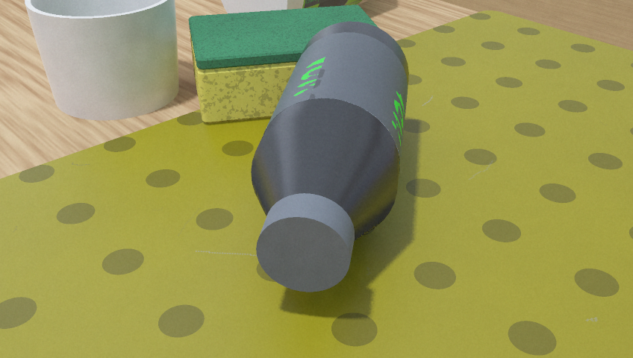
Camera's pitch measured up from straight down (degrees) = 57
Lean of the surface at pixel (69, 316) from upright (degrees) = 90
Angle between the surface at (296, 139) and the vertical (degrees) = 56
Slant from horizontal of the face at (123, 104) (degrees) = 86
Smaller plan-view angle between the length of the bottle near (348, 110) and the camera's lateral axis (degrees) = 81
